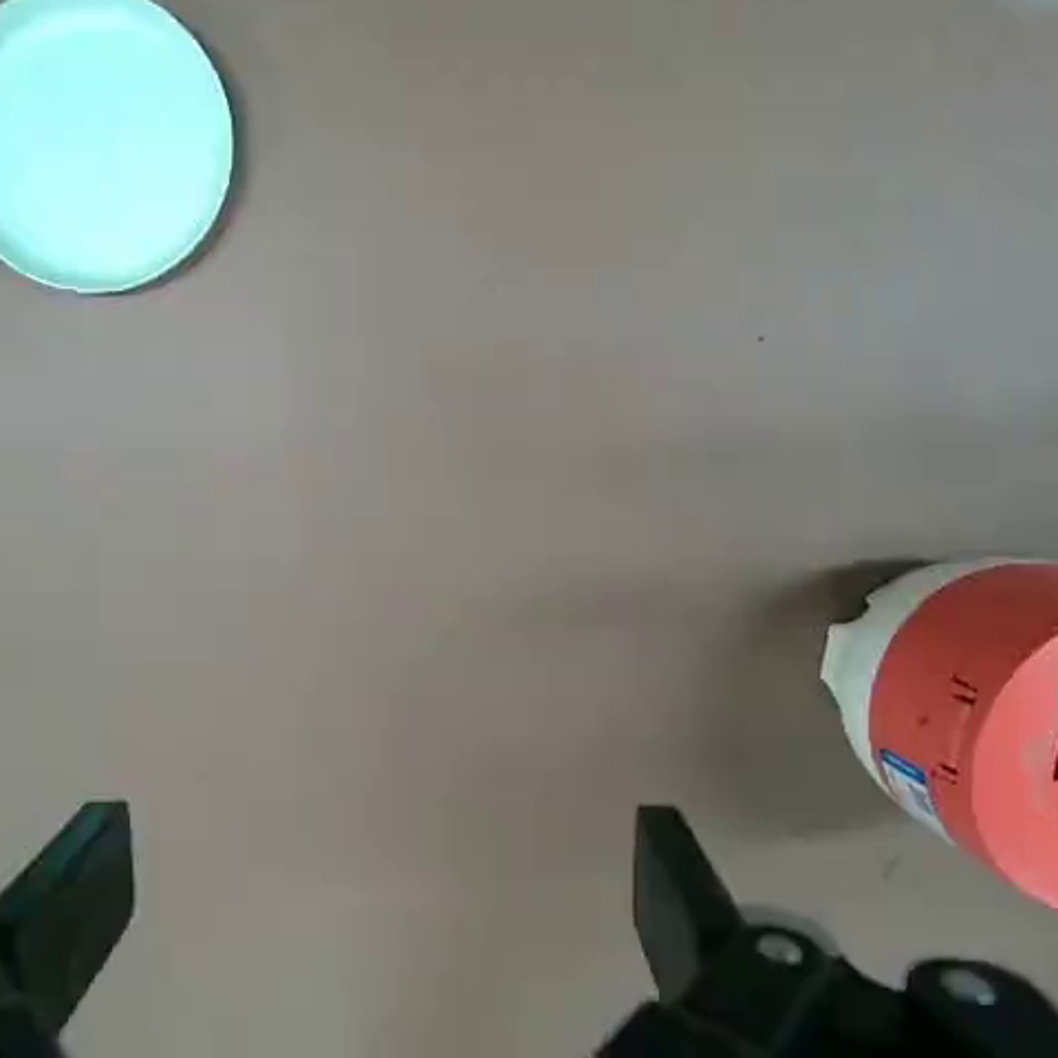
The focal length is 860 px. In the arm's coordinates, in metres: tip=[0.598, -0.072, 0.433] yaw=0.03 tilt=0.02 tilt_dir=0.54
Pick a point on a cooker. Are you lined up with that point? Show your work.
Cooker: pixel (1003, 728)
Going straight down, the gripper lands at: (424, 539)
Gap right in the picture ≈ 0.289 m
Gap up in the picture ≈ -0.075 m
Picture right, in the arm's axes = (cos(yaw), sin(yaw)) = (cos(0.03), sin(0.03)) = (1.000, 0.030)
Picture up, in the arm's axes = (-sin(yaw), cos(yaw)) = (-0.030, 1.000)
Move = gap right × picture right + gap up × picture up = 0.289 × (1.000, 0.030) + (-0.075) × (-0.030, 1.000) = (0.291, -0.066) m
Goal = tip + move = (0.598, -0.072) + (0.291, -0.066) = (0.889, -0.138) m
Distance to move = √(0.291² + (-0.066)²) = 0.298 m
Lined up (within 0.02 m)? 0.298 ≥ 0.02, so no
